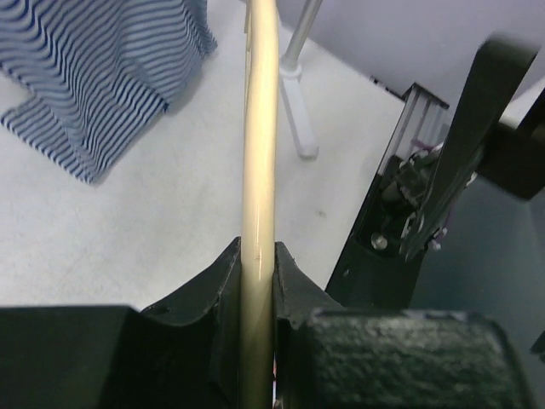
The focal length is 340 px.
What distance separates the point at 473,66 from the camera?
15.8 centimetres

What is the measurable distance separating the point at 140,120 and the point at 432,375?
52.6cm

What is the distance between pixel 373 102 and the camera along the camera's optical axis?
2.209ft

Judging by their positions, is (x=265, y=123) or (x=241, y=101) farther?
(x=241, y=101)

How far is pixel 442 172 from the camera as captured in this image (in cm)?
18.5

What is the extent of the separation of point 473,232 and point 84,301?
25.62 inches

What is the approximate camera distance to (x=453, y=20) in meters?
0.585

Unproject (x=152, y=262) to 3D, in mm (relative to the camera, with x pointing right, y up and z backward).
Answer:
(-161, -74, -454)

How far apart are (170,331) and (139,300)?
0.434 m

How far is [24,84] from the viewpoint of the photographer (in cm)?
33.7

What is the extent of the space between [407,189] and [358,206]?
0.106 metres

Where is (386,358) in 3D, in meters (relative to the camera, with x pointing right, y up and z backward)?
(0.011, -0.014, -0.031)

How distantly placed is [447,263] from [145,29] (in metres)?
0.591

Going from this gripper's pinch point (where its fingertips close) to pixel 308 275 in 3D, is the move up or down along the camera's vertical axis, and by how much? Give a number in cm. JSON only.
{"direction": "down", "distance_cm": 8.4}

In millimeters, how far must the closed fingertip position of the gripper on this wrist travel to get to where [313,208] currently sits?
408

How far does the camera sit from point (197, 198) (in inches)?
19.79

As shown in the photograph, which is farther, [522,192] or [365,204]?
[365,204]

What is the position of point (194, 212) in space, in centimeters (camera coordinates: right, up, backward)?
(-11.2, -0.6, -49.4)

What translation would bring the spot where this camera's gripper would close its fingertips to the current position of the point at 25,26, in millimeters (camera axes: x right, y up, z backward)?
(-201, 170, -130)

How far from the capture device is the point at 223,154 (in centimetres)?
54.1

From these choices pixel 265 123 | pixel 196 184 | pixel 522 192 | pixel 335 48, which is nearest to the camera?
pixel 265 123

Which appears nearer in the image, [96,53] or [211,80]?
[96,53]

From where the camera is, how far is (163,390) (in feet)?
0.158

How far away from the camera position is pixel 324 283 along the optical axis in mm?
508

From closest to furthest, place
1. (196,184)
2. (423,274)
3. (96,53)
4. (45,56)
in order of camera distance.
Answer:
(45,56) → (96,53) → (196,184) → (423,274)

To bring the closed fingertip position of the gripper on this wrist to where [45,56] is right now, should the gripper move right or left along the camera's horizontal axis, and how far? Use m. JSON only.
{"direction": "left", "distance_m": 0.202}

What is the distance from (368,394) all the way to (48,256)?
49.3cm
